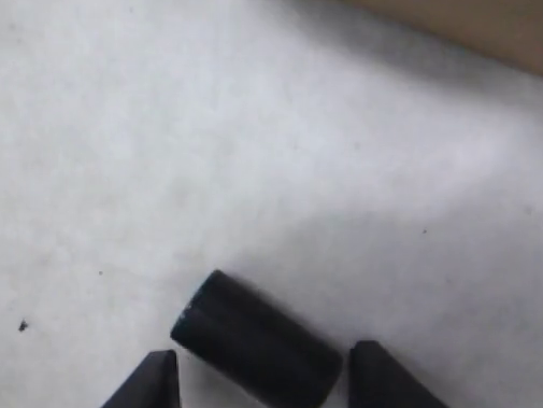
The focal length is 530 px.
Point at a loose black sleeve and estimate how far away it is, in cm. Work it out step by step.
Location: (259, 347)
Opposite edges: (191, 300), (327, 395)
Size in the image = √((327 − 191)² + (395 − 300)²) = 166 px
Actual size ≈ 3.5 cm
Depth = focal length × actual size ÷ size in the image = 530 × 3.5 ÷ 166 = 11.2 cm
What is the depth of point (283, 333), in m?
0.11
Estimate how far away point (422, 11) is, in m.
0.10
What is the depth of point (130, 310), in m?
0.13
